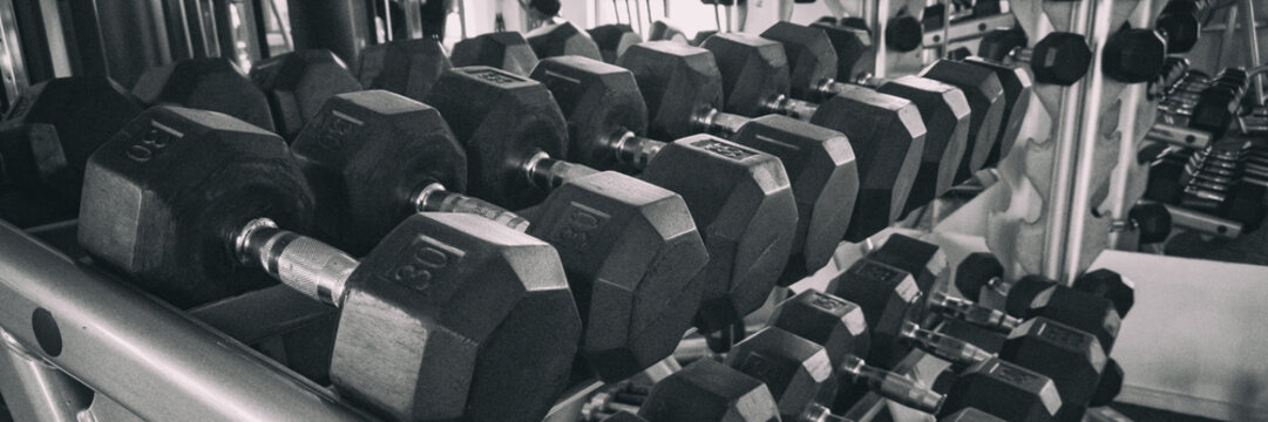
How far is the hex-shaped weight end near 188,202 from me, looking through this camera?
92.6 cm, roughly.
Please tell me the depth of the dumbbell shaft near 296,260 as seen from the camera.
The dumbbell shaft near 296,260 sits about 91.3 cm away.
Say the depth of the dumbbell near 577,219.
96.2 cm from the camera.
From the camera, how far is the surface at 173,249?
The camera is 92.5 cm from the surface at 173,249.
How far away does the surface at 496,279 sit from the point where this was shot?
Roughly 80.4 cm from the viewpoint.
